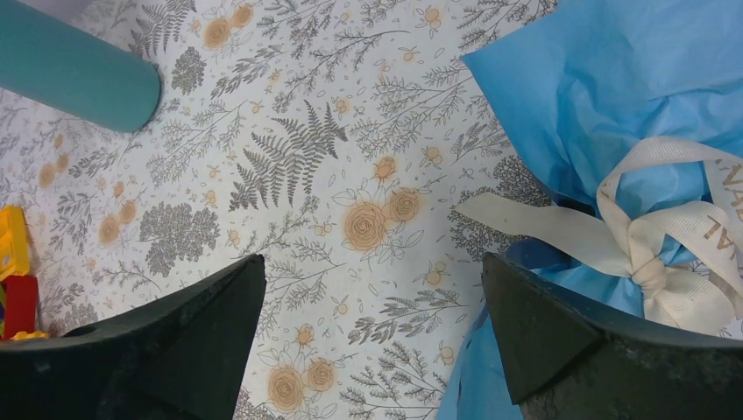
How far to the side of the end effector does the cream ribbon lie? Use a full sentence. The lateral move that lines the hand up with the cream ribbon is 15.1 cm right.
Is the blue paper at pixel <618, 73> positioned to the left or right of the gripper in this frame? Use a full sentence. In this image, the blue paper at pixel <618, 73> sits on the gripper's right.
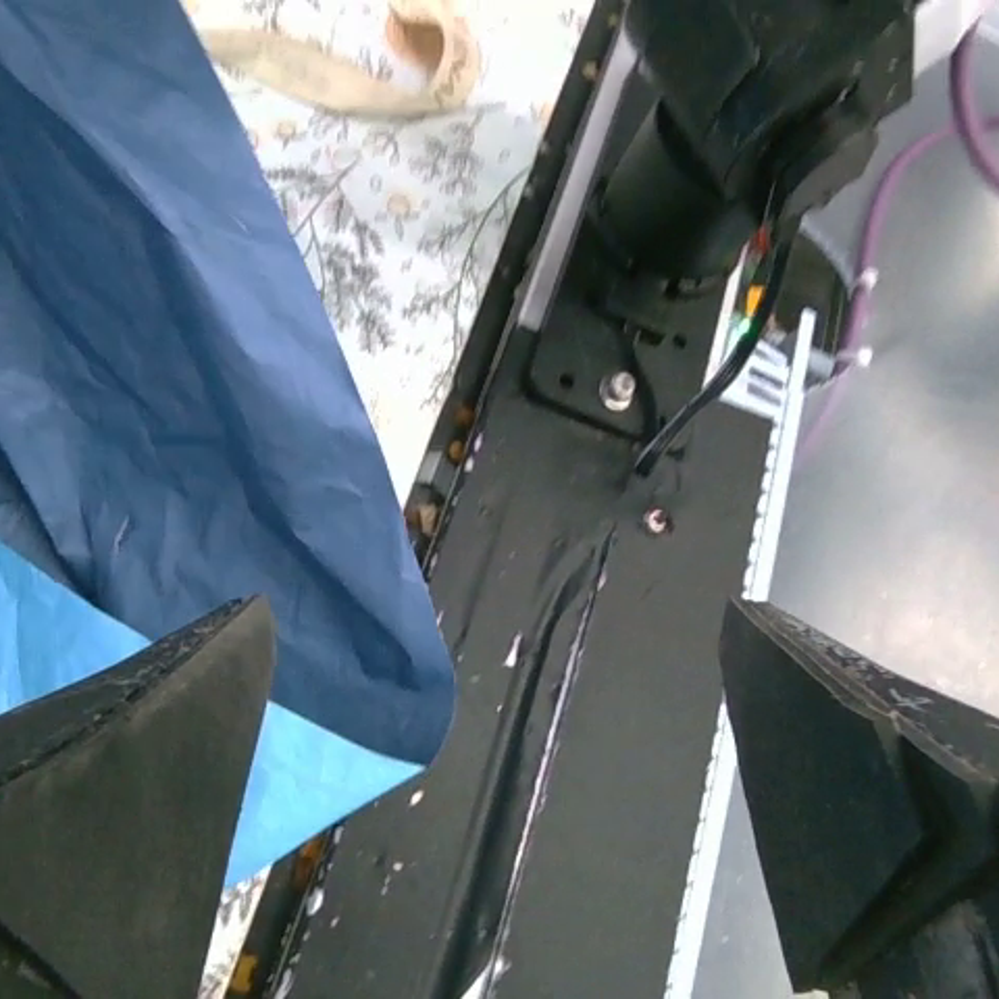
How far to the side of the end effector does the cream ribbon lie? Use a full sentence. The lateral move that lines the hand up with the cream ribbon is 8.1 cm left.
